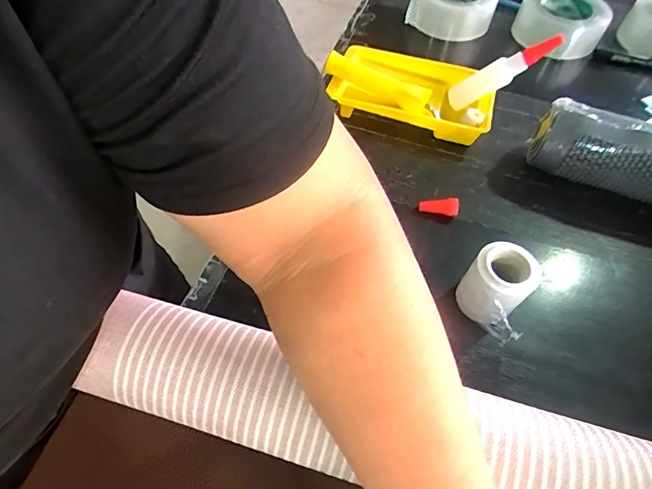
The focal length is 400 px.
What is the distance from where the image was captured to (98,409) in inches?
12.40

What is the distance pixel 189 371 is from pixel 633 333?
39.4 cm

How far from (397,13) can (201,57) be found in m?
0.641

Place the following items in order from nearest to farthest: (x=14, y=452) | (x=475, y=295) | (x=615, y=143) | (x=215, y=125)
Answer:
1. (x=215, y=125)
2. (x=14, y=452)
3. (x=475, y=295)
4. (x=615, y=143)

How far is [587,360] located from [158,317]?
367 mm

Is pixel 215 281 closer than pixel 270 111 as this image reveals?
No

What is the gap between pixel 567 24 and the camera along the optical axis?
1.752ft

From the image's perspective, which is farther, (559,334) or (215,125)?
(559,334)

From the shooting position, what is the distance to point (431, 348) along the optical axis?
0.203m

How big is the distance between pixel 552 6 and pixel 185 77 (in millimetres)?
642

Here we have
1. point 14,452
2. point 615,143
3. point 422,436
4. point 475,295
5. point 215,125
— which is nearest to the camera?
point 215,125

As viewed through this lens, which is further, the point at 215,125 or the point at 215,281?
the point at 215,281

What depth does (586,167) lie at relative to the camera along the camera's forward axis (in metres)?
0.408

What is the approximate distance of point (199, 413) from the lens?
276mm

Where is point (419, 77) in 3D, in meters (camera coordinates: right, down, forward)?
(0.127, -0.226, 0.540)

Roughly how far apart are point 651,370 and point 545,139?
0.240m

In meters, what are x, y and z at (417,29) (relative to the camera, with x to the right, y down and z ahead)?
(0.147, -0.347, 0.645)

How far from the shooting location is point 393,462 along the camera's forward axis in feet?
0.643

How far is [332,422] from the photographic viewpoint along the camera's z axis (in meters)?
0.214

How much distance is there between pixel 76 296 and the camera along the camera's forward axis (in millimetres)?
187

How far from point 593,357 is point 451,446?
243mm

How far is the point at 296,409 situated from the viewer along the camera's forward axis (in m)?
0.267

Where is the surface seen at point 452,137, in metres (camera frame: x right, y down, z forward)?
(0.154, -0.130, 0.487)
